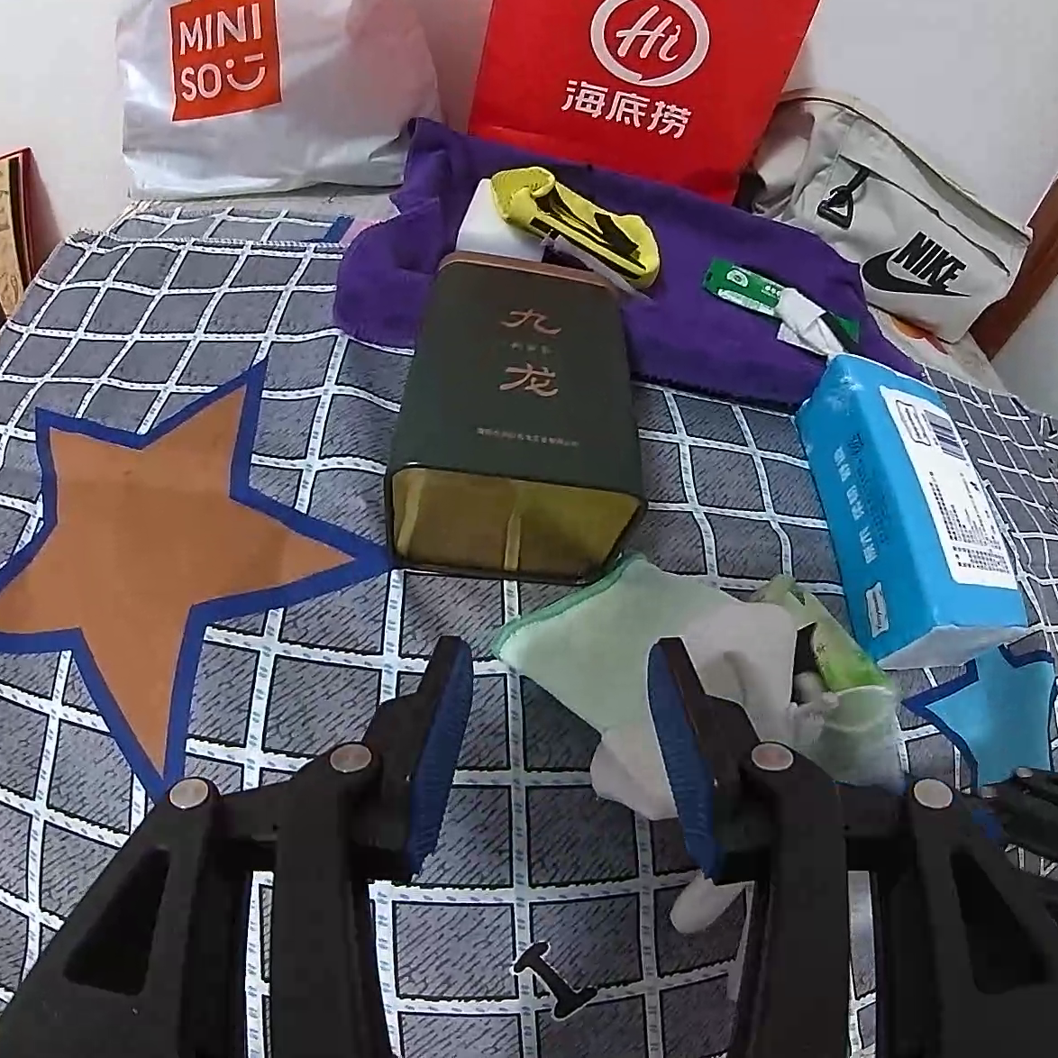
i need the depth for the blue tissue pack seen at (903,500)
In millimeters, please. 211 mm.
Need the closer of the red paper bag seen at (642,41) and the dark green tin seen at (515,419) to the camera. The dark green tin.
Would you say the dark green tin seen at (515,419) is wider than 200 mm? Nope.
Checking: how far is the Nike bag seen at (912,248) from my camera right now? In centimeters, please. 39.1 cm.
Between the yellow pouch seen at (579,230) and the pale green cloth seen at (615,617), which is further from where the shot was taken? The yellow pouch.
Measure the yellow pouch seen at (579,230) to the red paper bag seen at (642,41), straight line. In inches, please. 7.3 in.
